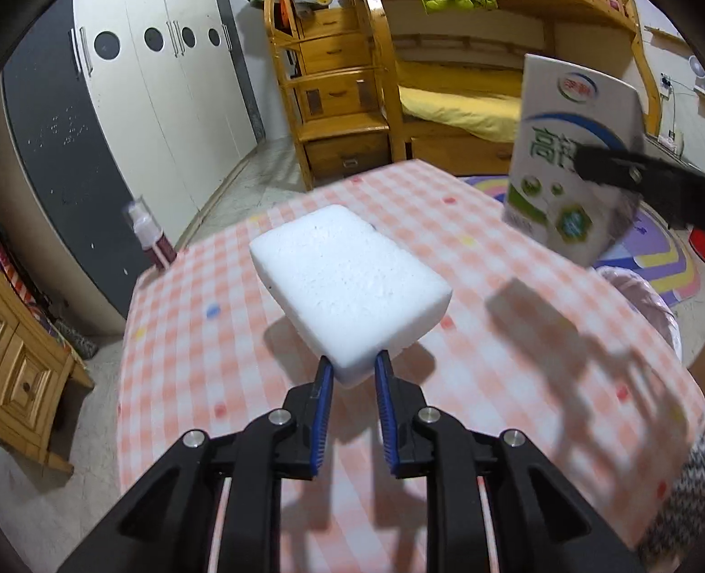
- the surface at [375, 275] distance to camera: 13.4 centimetres
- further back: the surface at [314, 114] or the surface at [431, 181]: the surface at [314, 114]
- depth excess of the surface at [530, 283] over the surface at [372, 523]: 8.7 centimetres
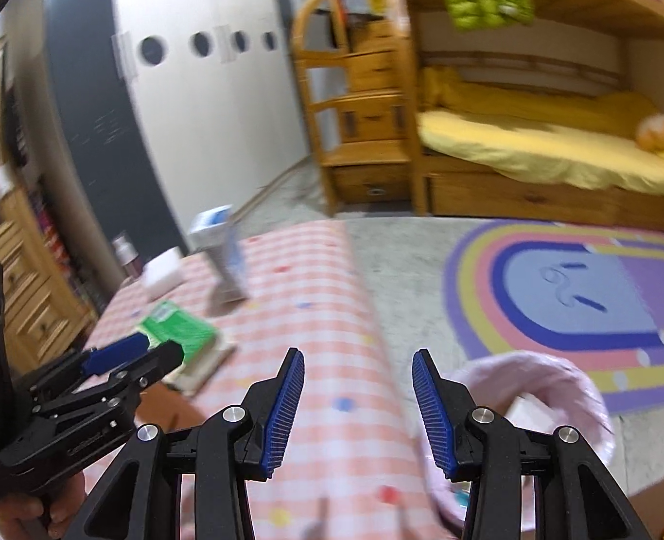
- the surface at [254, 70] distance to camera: 166.8 centimetres
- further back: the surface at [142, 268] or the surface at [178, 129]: the surface at [178, 129]
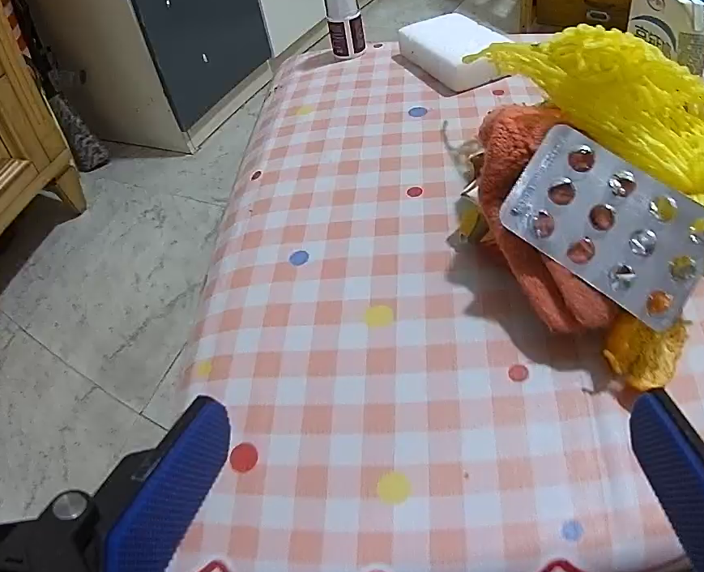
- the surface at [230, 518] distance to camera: 20.3 centimetres
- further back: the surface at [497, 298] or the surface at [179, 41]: the surface at [179, 41]
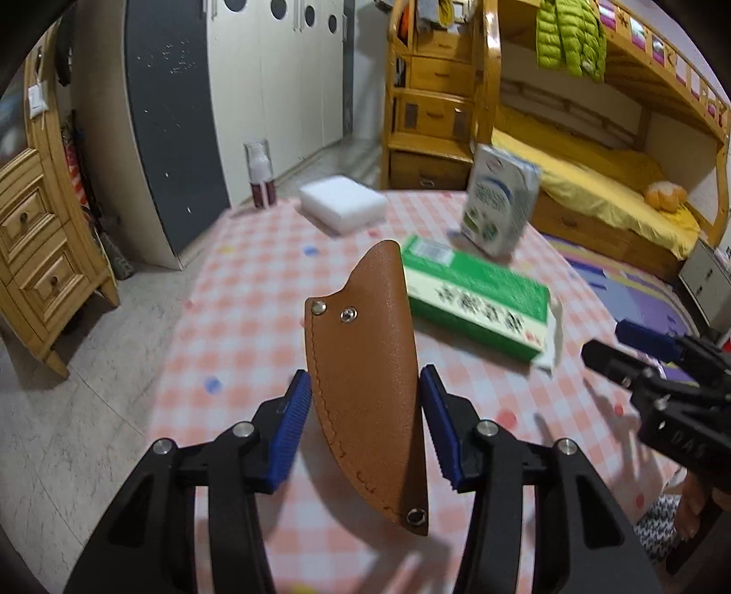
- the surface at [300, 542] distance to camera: 10.5 centimetres
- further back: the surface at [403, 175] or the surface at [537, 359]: the surface at [403, 175]
